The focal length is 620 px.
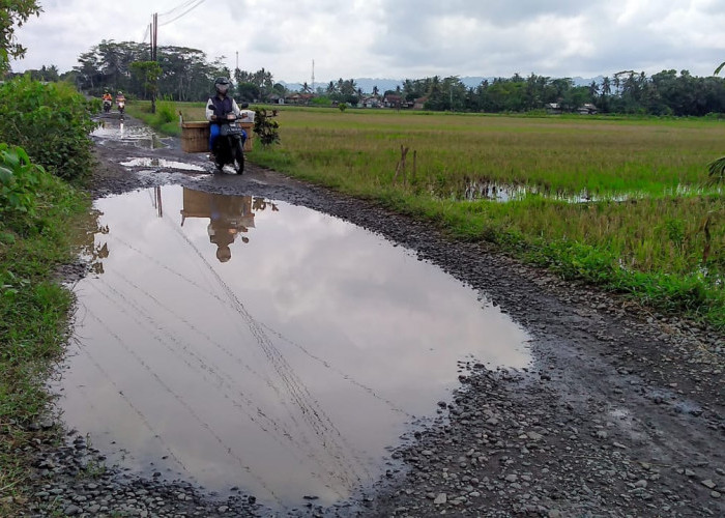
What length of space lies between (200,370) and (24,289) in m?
1.95

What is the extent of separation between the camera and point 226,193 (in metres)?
10.2

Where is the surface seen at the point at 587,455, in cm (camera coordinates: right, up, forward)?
(111, -97, 305)

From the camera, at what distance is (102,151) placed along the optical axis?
15867 millimetres

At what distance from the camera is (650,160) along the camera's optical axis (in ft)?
55.6

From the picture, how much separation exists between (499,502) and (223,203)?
750cm

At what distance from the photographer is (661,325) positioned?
4754 millimetres

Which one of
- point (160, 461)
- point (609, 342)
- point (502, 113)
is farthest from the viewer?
point (502, 113)

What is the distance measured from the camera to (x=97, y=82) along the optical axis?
79438 mm

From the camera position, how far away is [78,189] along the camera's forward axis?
9938mm

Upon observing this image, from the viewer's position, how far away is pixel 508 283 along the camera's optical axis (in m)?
5.89

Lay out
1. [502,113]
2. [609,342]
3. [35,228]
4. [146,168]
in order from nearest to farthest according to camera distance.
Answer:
1. [609,342]
2. [35,228]
3. [146,168]
4. [502,113]

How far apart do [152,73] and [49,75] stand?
42950 mm

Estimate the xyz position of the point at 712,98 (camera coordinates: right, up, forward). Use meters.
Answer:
(39.44, 18.06, 69.88)

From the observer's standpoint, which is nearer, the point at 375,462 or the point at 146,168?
the point at 375,462

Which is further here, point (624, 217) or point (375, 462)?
point (624, 217)

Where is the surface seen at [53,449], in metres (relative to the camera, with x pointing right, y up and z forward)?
(-1.48, -0.91, 2.97)

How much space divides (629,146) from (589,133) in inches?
429

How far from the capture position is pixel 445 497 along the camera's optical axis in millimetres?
2693

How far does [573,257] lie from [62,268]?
4.97 m

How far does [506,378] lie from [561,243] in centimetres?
334

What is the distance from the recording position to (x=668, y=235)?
7.29 m

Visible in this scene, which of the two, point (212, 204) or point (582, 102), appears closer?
point (212, 204)
